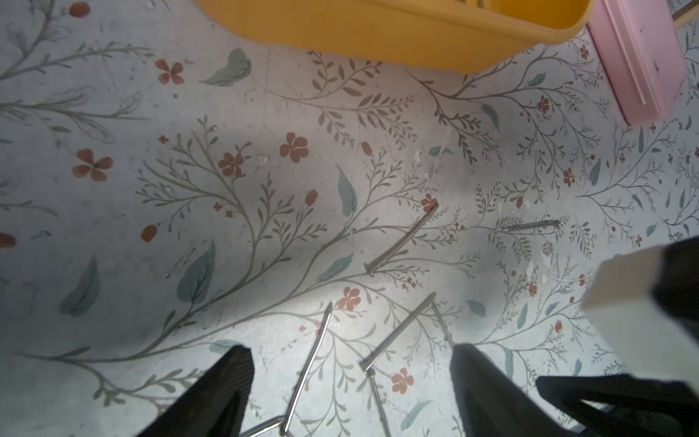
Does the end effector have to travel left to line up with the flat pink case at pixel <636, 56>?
No

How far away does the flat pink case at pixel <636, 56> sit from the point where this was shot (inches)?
~9.7 inches

